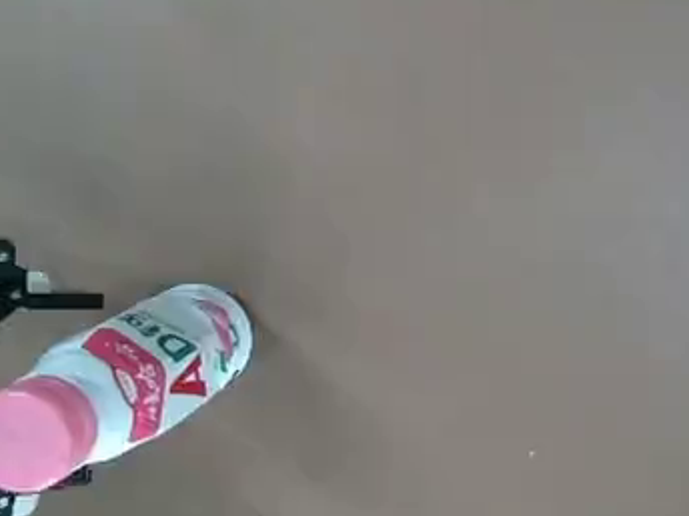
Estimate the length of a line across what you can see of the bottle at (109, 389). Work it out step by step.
Physical size ≈ 5.3 cm
Opposite edges: (81, 332), (138, 445)
Apparent size = sqrt((138 - 81)^2 + (445 - 332)^2) = 127 px
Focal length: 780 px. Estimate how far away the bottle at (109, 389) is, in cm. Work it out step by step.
Distance = focal length * physical size / apparent size = 780 * 5.3 / 127 = 32.6 cm
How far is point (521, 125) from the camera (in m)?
0.45
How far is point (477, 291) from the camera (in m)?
0.47
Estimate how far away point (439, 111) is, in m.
0.45
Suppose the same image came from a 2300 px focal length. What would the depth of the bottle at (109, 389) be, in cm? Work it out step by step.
Distance = focal length * physical size / apparent size = 2300 * 5.3 / 127 = 96.0 cm
